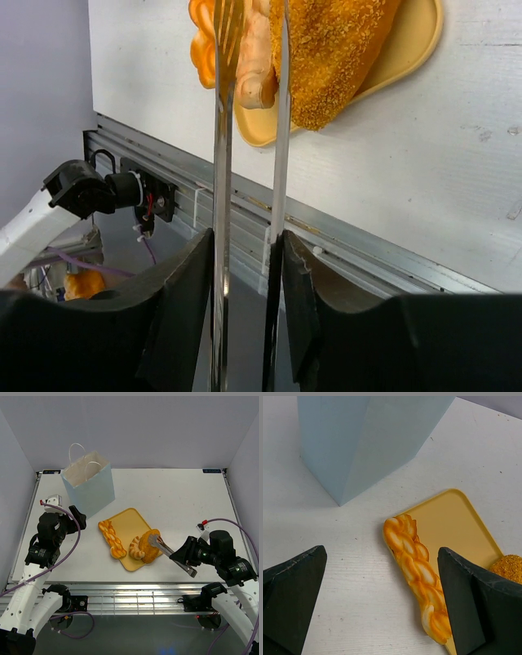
How far away does the golden loaf at (x=330, y=57) sit from the point where this was shot?
Answer: 8.6 inches or so.
quick check: the golden loaf at (x=330, y=57) left or right of the tool tip
Answer: From what I can see, right.
